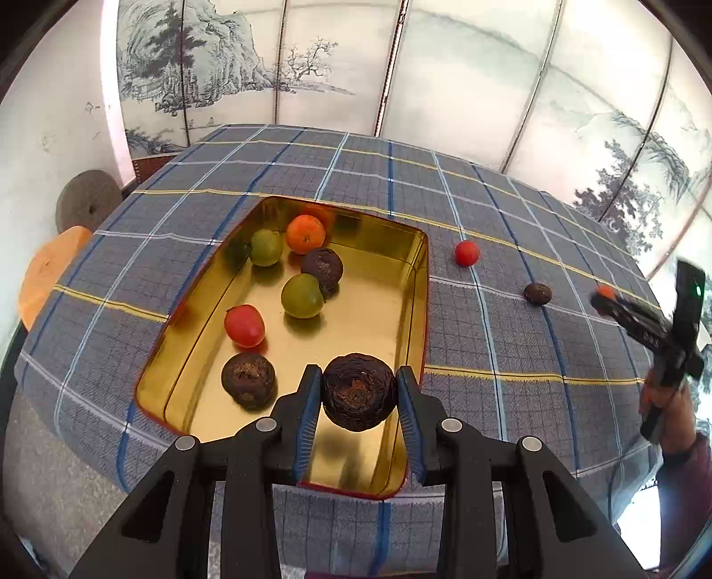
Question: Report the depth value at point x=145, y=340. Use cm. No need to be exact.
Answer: 19 cm

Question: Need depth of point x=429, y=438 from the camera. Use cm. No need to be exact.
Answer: 7 cm

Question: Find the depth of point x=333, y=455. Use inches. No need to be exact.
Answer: 7 in

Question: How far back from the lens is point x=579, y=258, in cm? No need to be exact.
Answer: 41 cm

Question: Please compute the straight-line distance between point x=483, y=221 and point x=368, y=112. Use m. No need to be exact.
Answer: 0.68 m

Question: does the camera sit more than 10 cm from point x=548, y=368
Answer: Yes

